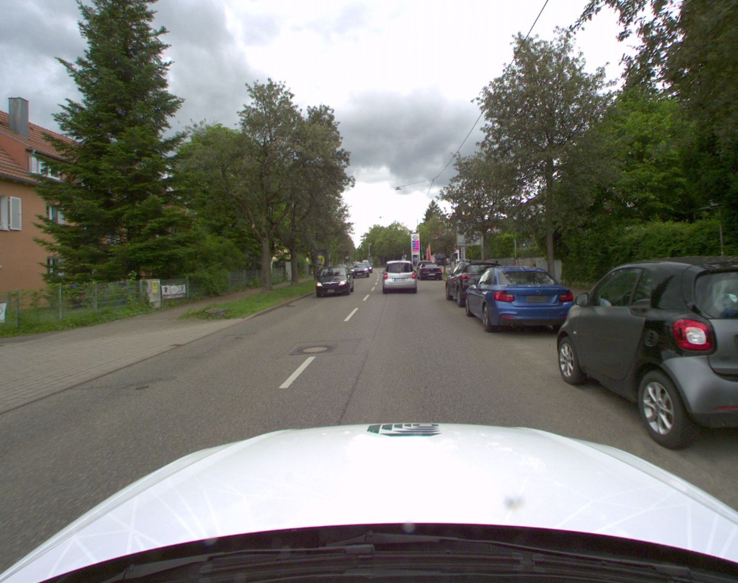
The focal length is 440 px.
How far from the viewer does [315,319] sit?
12495 millimetres

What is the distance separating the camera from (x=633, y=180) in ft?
51.2

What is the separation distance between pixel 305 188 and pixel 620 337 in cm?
1884

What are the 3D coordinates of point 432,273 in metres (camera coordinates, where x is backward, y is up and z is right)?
(-34.47, 1.44, 5.14)

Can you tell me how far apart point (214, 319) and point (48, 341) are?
4.06 metres

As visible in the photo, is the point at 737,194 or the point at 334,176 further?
the point at 334,176

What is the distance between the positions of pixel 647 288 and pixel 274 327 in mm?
9368

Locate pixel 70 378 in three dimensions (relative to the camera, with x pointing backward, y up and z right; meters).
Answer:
(-7.20, -1.30, -4.58)

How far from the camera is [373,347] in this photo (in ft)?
25.6

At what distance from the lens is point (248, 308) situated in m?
15.5

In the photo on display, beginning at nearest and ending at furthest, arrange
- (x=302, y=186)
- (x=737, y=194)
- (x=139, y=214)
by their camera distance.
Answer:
(x=737, y=194)
(x=139, y=214)
(x=302, y=186)

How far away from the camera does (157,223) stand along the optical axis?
1879cm

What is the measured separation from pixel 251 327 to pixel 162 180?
37.1ft

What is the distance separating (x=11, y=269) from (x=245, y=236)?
580 inches

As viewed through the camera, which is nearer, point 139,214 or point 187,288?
point 139,214

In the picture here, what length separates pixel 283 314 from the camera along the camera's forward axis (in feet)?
48.6

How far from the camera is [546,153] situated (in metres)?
11.9

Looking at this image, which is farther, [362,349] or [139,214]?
[139,214]

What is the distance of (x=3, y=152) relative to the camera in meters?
23.7

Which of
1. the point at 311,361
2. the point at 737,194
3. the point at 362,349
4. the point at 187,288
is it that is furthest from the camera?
the point at 187,288

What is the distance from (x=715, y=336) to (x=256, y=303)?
15666mm

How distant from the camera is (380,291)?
22551 millimetres

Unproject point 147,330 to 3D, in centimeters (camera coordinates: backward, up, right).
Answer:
(-1239, -101, -594)
